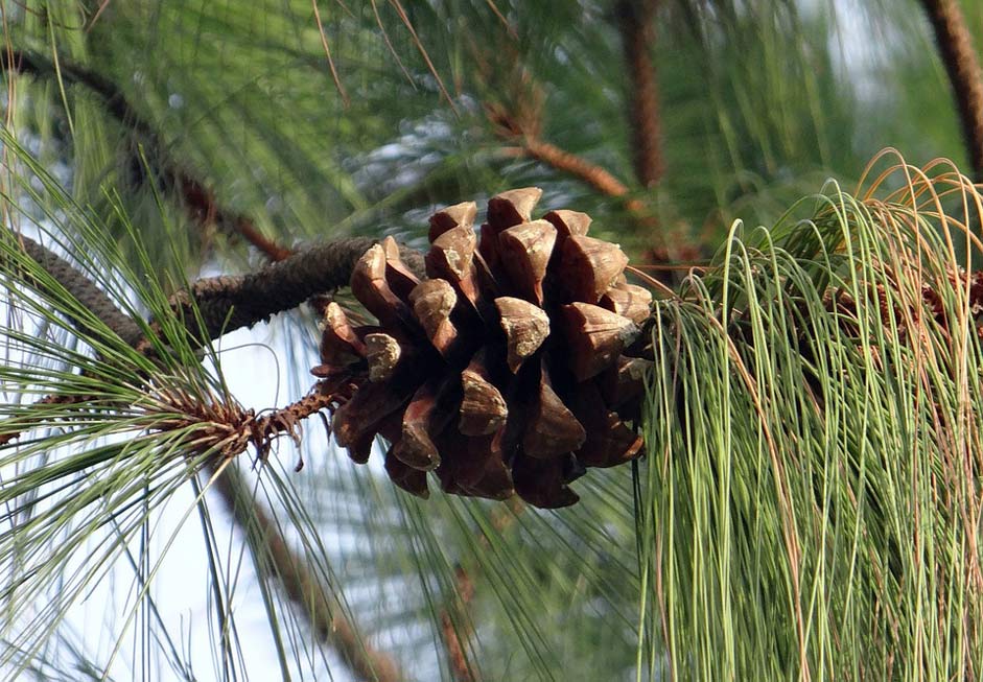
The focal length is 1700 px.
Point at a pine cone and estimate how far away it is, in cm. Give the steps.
Location: (492, 354)
Edges: (329, 395), (646, 313)
Size in the image = √((646 - 329)² + (395 - 313)²) = 327 px
Physical size ≈ 10.0 cm
Depth = focal length × physical size / size in the image = 1700 × 10.0 / 327 = 52.0 cm
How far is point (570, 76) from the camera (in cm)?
73.8
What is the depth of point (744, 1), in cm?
67.4
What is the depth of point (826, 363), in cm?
47.3
